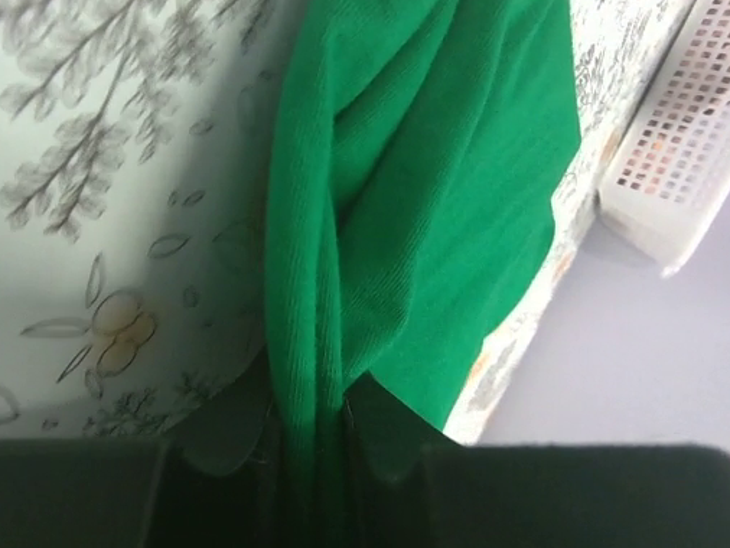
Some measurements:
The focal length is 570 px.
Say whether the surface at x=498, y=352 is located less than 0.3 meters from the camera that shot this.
no
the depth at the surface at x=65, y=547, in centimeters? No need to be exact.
Around 3 centimeters.
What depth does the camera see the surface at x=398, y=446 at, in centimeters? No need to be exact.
It's roughly 8 centimeters from the lens.
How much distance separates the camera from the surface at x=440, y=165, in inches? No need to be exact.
About 5 inches.
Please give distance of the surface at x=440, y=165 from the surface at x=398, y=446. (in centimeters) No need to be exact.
Roughly 7 centimeters in a straight line.
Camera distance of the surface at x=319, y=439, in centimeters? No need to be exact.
Roughly 10 centimeters.
